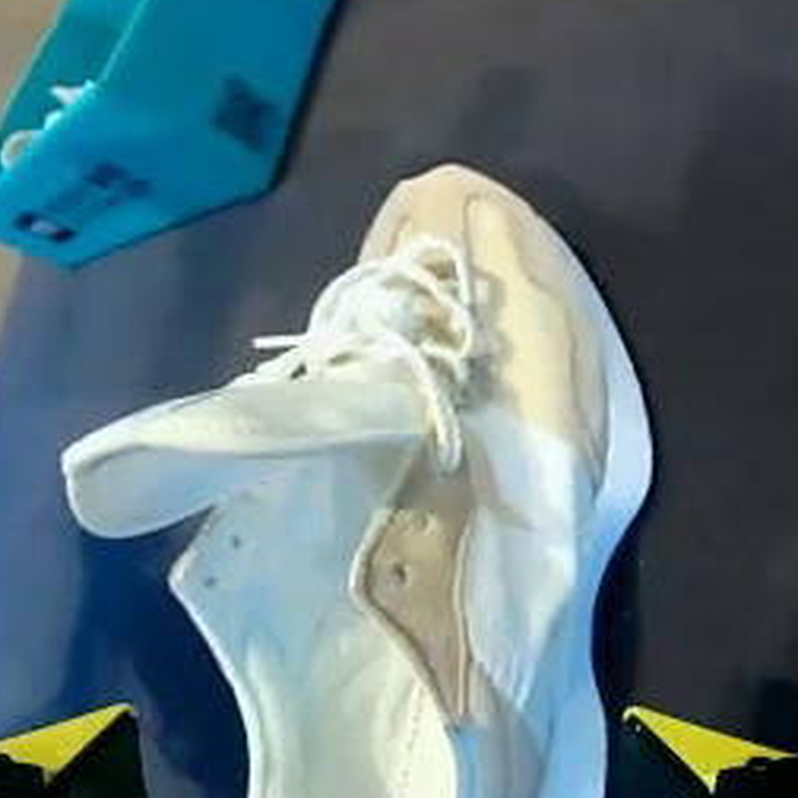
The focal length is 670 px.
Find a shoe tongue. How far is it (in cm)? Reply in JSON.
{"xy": [305, 425], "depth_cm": 13.4}
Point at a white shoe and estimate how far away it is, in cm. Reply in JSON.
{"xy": [422, 482], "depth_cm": 16.1}
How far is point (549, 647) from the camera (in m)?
0.18
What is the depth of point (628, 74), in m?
0.25
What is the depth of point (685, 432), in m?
0.22
